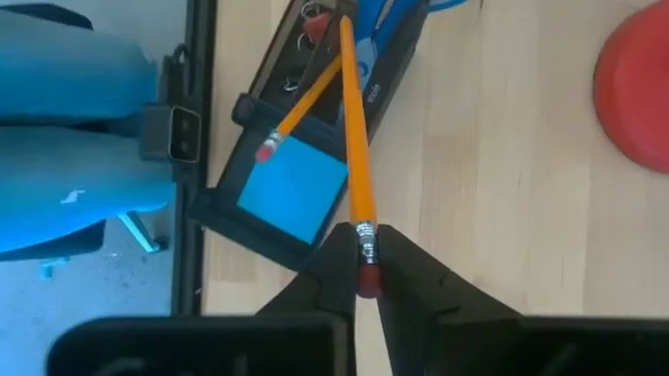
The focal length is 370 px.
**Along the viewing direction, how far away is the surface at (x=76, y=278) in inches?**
44.6 inches

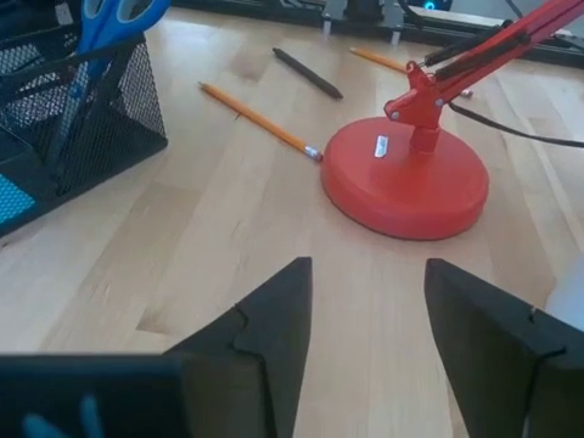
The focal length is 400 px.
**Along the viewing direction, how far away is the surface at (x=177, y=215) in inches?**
12.3 inches

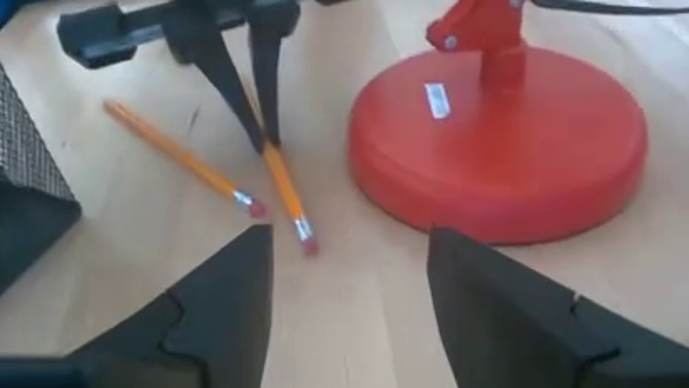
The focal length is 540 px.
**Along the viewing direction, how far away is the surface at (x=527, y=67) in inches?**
12.2 inches

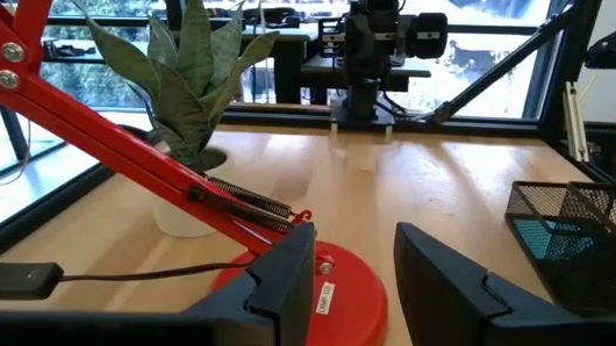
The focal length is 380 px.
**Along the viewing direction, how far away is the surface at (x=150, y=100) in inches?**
14.6 inches

